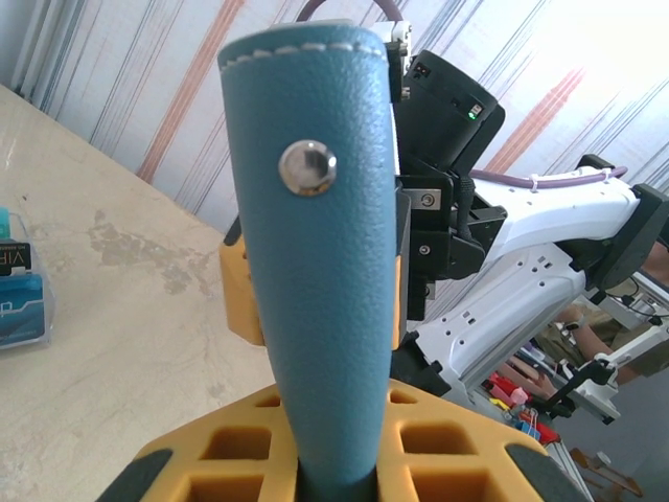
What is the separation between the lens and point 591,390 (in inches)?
43.59

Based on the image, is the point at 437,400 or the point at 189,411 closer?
the point at 437,400

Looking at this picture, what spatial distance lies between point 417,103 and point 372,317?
21.6 cm

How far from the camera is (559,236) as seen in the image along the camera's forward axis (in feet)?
1.278

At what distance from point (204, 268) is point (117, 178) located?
0.223 metres

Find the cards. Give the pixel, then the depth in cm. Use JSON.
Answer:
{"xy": [21, 298], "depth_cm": 35.2}

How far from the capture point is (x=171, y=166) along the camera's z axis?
2.541ft

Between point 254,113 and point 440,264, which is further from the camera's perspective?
point 440,264

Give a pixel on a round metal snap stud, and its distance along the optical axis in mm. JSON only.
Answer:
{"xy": [306, 166], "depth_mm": 46}

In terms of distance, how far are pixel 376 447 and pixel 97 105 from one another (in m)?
0.866

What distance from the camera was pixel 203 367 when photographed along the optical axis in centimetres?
46.9

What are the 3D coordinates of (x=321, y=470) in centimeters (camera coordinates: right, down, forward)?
(-0.1, 3.2, 5.9)

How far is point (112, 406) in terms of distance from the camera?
0.369 meters

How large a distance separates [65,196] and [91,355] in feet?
0.897

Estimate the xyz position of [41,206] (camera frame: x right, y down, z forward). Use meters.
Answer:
(-0.368, -0.053, 0.514)

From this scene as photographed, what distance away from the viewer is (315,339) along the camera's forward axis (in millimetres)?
50

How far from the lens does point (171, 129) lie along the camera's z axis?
75.0cm

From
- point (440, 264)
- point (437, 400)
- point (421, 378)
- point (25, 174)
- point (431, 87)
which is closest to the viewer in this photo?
point (437, 400)

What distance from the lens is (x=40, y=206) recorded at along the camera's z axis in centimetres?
51.2
